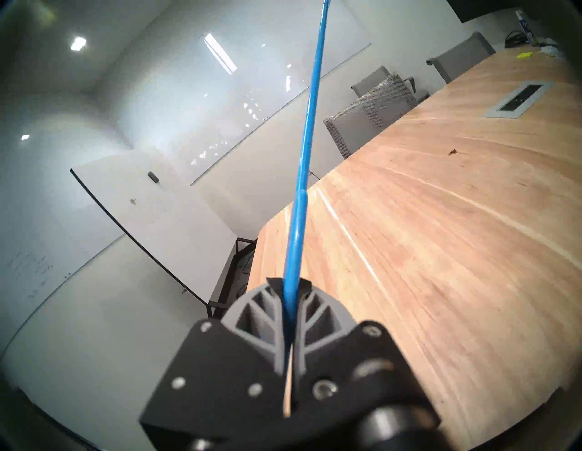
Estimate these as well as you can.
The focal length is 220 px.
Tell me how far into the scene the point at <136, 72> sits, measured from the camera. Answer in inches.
~83.6 in
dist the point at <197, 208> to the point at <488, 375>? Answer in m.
~2.597 m
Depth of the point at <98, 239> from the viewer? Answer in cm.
~152.6 cm
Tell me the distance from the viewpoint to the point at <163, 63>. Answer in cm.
~212.2 cm
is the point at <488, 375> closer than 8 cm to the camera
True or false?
false
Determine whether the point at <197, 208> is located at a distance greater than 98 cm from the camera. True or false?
true
